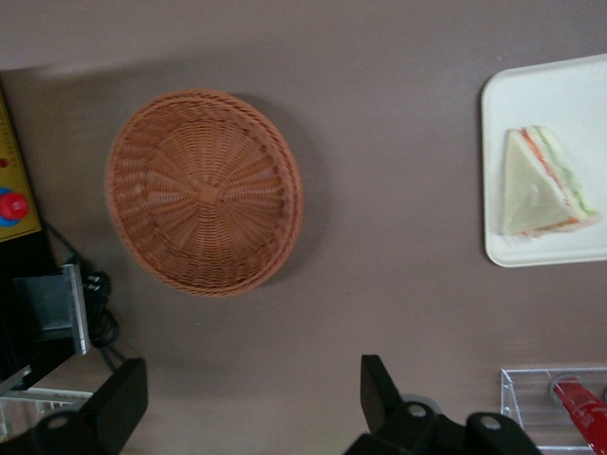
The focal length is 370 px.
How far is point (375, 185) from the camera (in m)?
0.528
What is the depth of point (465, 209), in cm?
51.8
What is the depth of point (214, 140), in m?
0.530
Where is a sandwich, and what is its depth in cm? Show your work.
Position in the image: (544, 198)
Edge pixels: (550, 132), (550, 231)
Size in the image = 231 - 132 = 99 px
Physical size: about 13.4 cm
Distance from the camera = focal length * physical size / size in the image = 370 * 13.4 / 99 = 50.1 cm
